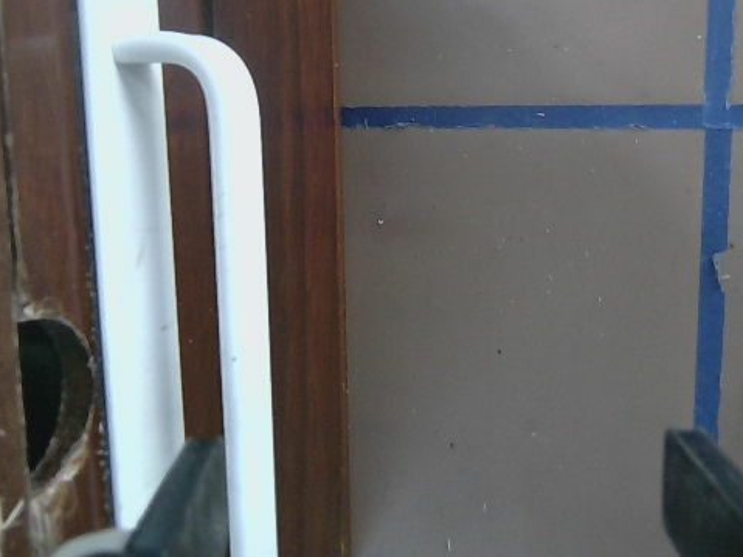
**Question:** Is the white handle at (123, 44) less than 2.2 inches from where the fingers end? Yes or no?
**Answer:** No

